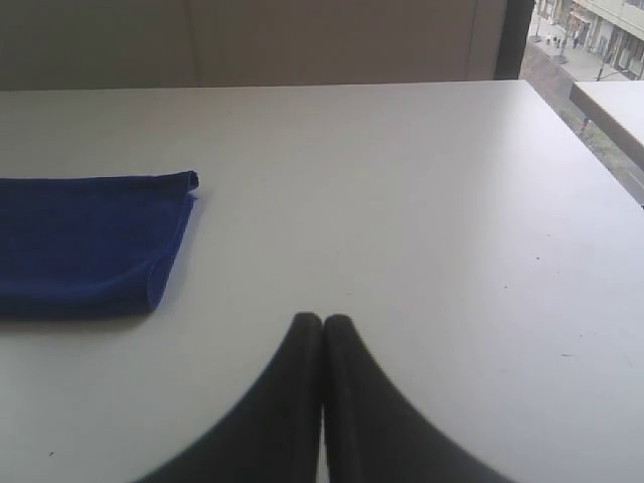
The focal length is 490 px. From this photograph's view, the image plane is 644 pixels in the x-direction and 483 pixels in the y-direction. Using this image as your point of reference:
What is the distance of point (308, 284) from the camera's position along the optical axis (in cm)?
36.6

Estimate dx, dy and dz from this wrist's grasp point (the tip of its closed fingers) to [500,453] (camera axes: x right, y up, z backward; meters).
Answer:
(0.093, -0.088, -0.138)

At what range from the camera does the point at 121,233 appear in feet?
1.341

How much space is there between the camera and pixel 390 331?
32.7 centimetres

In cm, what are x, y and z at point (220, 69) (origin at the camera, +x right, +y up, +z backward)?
(-16.2, 24.4, -80.6)

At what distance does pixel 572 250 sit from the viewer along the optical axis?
391 mm

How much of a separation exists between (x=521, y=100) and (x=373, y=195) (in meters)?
0.299

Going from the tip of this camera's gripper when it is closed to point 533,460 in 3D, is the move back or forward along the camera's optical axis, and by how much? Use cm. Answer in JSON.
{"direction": "forward", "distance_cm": 13.4}

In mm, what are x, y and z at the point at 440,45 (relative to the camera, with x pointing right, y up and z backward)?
(191, 279, -797)

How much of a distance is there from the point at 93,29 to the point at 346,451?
864 millimetres

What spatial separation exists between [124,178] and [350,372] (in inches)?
17.04

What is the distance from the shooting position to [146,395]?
0.293 m

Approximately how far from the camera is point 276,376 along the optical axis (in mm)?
86

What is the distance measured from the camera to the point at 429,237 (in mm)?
407

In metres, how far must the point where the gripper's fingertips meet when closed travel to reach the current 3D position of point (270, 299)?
0.238

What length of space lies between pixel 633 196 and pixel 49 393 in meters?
0.484

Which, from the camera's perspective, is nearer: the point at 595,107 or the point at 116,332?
the point at 116,332

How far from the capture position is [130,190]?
0.459 m

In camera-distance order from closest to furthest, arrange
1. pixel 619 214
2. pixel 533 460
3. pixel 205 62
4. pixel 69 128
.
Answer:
pixel 533 460 → pixel 619 214 → pixel 69 128 → pixel 205 62

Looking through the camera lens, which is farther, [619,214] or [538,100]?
[538,100]

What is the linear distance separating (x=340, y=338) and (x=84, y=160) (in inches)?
20.25

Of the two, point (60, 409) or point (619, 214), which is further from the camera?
point (619, 214)

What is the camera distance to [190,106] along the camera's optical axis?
0.653 meters

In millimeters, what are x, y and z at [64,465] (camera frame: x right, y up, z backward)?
(-133, -127, -260)

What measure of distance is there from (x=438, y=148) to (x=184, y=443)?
389 mm

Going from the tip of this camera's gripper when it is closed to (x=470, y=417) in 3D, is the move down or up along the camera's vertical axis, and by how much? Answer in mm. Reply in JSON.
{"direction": "down", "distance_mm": 76}

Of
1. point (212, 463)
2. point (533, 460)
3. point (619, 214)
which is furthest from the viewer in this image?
point (619, 214)
